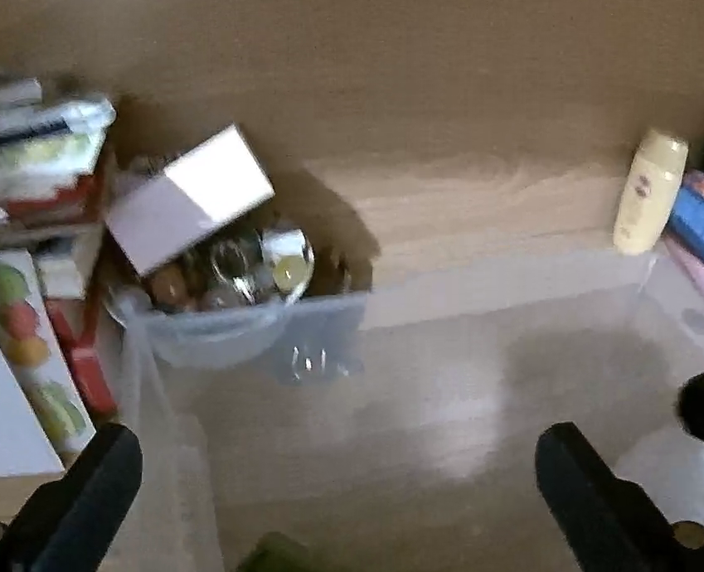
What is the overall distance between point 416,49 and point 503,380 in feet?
0.624

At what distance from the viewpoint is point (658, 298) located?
234mm

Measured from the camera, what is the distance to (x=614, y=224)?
373mm

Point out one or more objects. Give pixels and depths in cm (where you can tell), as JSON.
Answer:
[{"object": "clear plastic bin", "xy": [423, 283]}, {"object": "jar", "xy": [696, 490]}, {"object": "white box", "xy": [191, 200], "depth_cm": 20.7}]

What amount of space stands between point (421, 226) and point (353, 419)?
0.152 metres

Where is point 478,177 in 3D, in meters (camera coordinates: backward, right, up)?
(-0.331, 0.086, 0.073)

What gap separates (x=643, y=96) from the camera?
0.324m

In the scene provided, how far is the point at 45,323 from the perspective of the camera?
178mm

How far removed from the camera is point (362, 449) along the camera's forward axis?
0.228 metres

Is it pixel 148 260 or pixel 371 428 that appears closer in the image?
pixel 148 260

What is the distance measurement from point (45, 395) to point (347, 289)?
0.185 meters

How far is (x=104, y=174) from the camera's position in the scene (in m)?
0.208

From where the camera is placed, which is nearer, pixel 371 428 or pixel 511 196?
pixel 371 428

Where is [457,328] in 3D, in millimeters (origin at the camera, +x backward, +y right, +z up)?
(-289, 61, -24)

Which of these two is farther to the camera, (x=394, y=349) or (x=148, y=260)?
(x=394, y=349)

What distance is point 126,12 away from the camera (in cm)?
21.0

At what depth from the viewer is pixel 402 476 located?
218 mm

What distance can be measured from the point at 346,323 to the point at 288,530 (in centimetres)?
9.1
